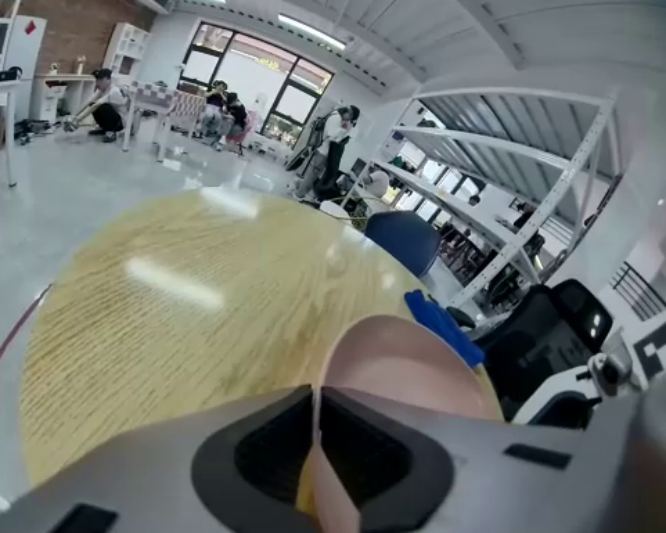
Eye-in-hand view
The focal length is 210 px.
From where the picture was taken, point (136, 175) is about 146 cm away.
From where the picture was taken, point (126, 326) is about 9 cm away.
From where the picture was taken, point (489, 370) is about 87 cm away.
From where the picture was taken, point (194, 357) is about 11 cm away.
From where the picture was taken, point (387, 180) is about 305 cm away.
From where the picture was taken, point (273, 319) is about 17 cm away.
